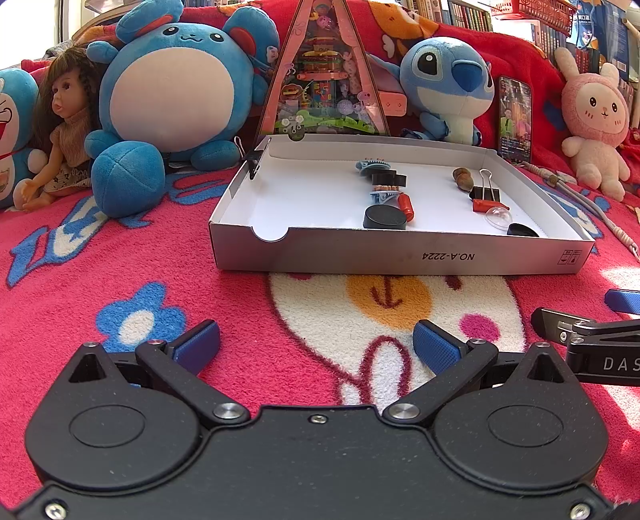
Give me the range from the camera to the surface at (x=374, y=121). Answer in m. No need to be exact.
0.35 m

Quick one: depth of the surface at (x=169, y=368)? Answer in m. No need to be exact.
0.07 m

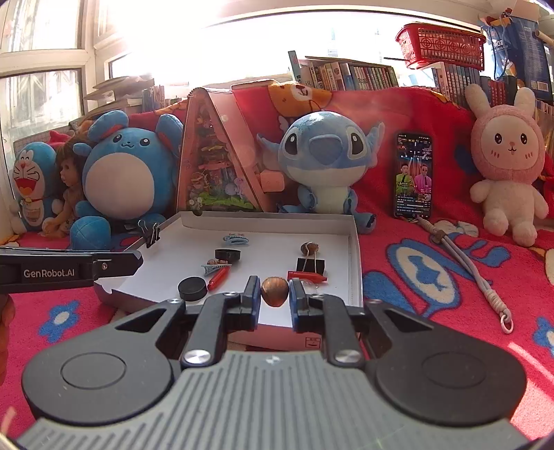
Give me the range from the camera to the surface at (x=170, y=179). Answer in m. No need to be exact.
0.44 m

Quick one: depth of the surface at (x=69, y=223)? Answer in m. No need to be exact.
0.48 m

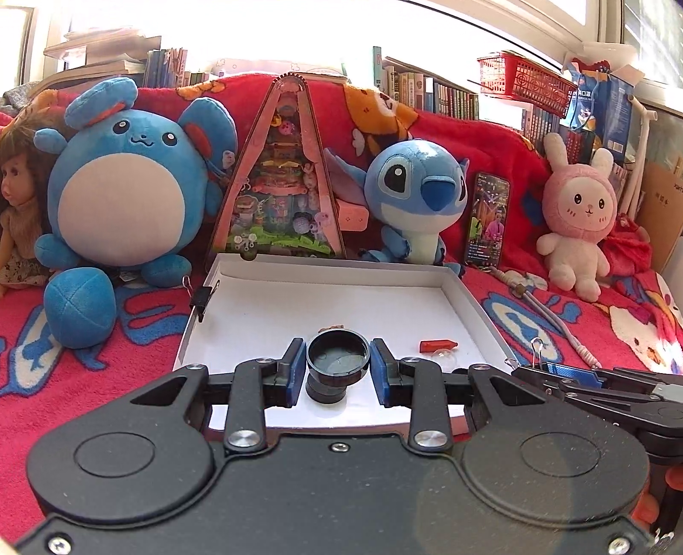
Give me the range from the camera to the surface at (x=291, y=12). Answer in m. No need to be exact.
0.49 m

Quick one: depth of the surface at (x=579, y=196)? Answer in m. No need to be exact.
0.45 m

